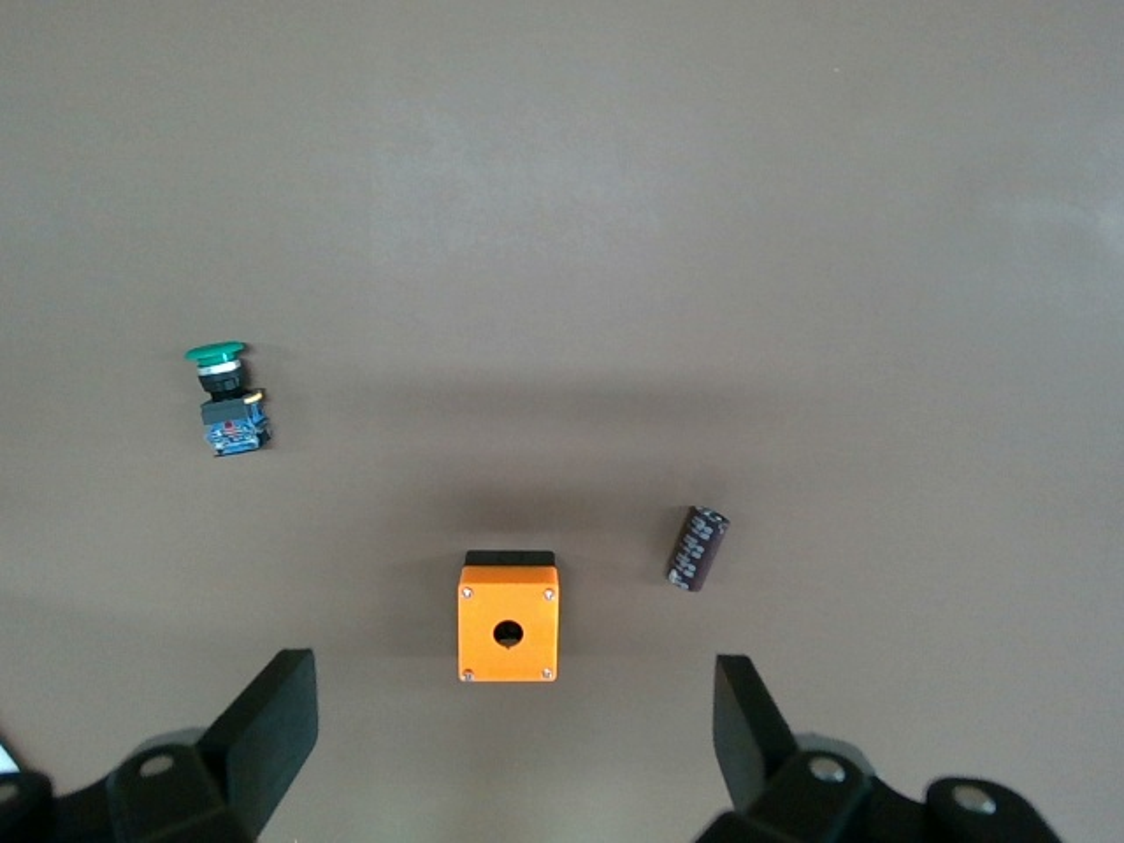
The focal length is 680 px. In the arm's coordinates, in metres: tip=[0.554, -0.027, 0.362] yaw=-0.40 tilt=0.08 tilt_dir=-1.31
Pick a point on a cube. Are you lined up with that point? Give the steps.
Cube: pixel (506, 619)
Going straight down, the gripper lands at: (523, 416)
Error right in the image ≈ -0.015 m
Error up in the image ≈ -0.139 m
Image right, in the arm's axes = (cos(yaw), sin(yaw)) = (cos(-0.40), sin(-0.40)) = (0.921, -0.389)
Image up, in the arm's axes = (-sin(yaw), cos(yaw)) = (0.389, 0.921)
Move = error right × image right + error up × image up = -0.015 × (0.921, -0.389) + (-0.139) × (0.389, 0.921) = (-0.068, -0.122) m
Target = tip + move = (0.554, -0.027) + (-0.068, -0.122) = (0.486, -0.149) m
Distance to move = √((-0.068)² + (-0.122)²) = 0.140 m
Lined up (within 0.02 m)? 0.140 ≥ 0.02, so no
